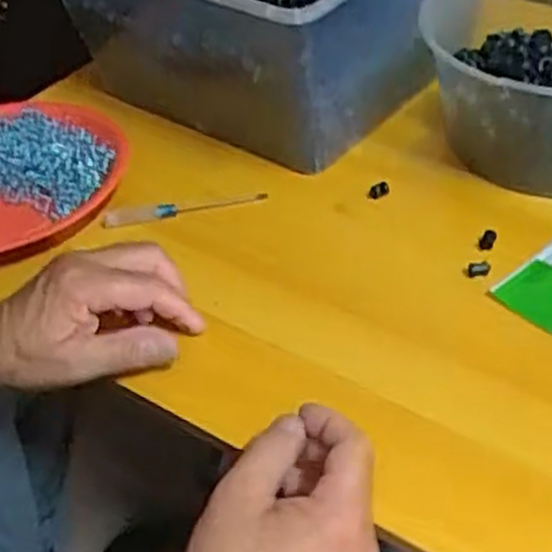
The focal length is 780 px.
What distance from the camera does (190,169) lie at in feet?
2.207

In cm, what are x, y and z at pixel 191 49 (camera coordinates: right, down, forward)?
(-6.2, -17.2, 63.4)

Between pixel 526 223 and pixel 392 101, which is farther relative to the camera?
pixel 392 101

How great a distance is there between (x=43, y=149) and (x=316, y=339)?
28.9 cm

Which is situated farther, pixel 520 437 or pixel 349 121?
pixel 349 121

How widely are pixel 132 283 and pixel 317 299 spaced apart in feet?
0.400

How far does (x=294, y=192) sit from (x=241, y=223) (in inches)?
2.06

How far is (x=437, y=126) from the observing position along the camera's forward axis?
25.84 inches

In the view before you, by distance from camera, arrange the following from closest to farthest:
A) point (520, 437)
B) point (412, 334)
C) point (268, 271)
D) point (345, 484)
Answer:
point (345, 484), point (520, 437), point (412, 334), point (268, 271)

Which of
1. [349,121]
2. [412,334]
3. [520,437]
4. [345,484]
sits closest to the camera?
[345,484]

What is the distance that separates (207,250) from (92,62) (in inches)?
9.97

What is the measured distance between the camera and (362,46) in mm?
602

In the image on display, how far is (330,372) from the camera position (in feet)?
1.588

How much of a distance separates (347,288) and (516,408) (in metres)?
0.149

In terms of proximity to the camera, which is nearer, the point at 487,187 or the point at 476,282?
the point at 476,282

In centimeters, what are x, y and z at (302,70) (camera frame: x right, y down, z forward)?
(2.1, -14.3, 56.6)

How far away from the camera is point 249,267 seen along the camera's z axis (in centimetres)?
56.5

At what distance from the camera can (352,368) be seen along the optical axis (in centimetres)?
48.5

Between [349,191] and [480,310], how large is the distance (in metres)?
0.158

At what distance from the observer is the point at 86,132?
26.22 inches

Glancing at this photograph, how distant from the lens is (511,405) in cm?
44.3

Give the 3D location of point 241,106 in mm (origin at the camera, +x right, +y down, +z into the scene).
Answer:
(-25, -134, 647)

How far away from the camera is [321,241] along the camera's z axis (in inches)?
22.82
